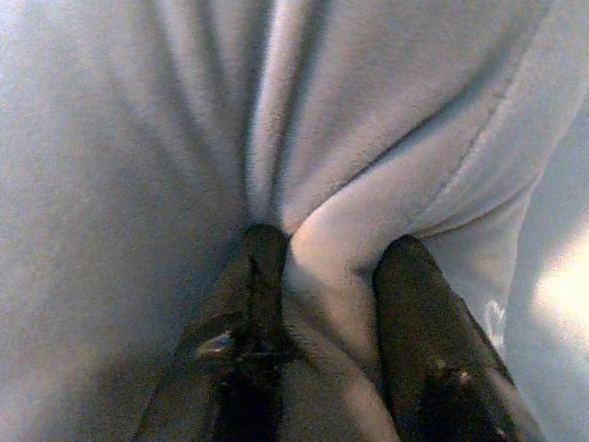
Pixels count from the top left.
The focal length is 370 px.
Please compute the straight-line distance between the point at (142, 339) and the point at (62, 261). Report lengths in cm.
2.2 centimeters.
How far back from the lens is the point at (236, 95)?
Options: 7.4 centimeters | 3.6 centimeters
7.4 centimeters
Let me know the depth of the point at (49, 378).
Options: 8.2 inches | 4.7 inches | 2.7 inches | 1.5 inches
2.7 inches
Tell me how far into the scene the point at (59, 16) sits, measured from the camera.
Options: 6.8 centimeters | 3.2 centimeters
6.8 centimeters
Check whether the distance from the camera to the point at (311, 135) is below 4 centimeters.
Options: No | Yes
No
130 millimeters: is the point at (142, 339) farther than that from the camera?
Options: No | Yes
No
